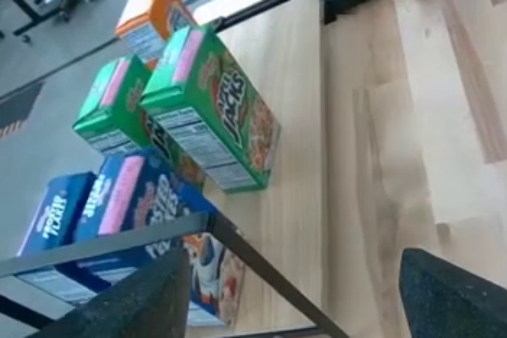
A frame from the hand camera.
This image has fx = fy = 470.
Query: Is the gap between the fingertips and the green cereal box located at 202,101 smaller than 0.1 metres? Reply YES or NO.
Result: NO
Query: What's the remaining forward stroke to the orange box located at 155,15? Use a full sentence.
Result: Along where the gripper points, the separation between its tips and the orange box located at 155,15 is 0.365 metres.
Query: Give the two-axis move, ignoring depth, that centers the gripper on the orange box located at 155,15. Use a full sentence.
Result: The alignment correction needed for the orange box located at 155,15 in the gripper's frame is 0.103 metres to the left and 0.057 metres up.
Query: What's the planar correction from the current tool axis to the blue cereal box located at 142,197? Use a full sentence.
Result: Aligning the claw with the blue cereal box located at 142,197 in the end effector's frame takes 0.077 metres to the left and 0.045 metres down.
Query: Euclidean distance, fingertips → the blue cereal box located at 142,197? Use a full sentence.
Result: From the fingertips, the distance to the blue cereal box located at 142,197 comes to 0.184 metres.
